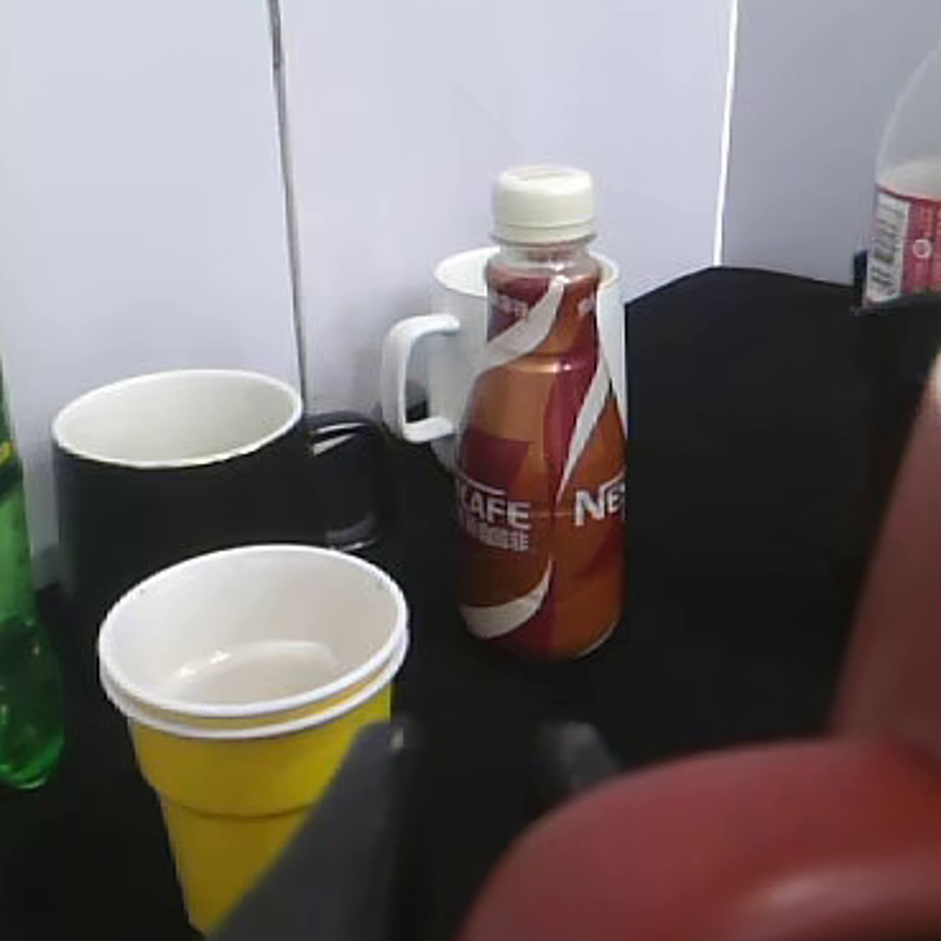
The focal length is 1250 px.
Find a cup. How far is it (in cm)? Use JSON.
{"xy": [251, 659], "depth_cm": 32.9}
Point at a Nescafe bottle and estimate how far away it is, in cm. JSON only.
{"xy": [544, 442], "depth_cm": 39.3}
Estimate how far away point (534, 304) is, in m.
0.384
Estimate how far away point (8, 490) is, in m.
0.345
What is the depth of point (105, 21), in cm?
45.5
